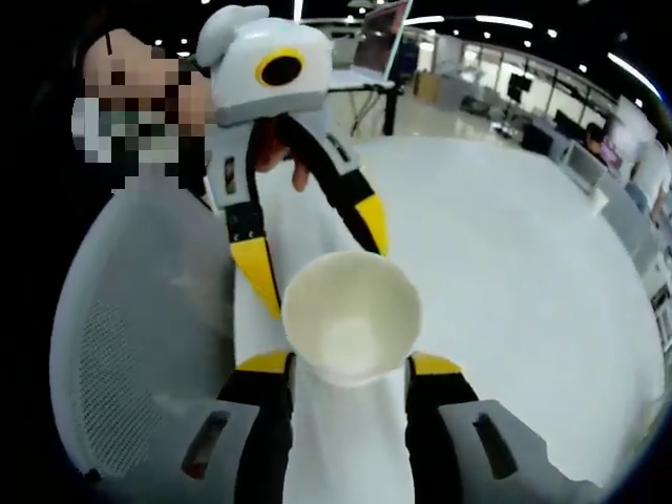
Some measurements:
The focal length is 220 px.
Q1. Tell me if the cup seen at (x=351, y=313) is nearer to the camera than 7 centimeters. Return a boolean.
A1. False

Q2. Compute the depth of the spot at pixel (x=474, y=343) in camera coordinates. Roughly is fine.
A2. 20 centimeters.

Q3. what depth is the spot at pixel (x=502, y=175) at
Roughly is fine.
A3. 44 centimeters.

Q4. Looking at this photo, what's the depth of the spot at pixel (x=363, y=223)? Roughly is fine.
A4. 14 centimeters.

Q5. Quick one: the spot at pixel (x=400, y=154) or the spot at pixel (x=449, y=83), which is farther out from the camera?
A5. The spot at pixel (x=449, y=83).

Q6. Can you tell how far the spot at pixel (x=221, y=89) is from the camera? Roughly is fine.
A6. 8 centimeters.

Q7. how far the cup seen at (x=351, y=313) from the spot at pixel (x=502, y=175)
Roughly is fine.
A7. 55 centimeters.

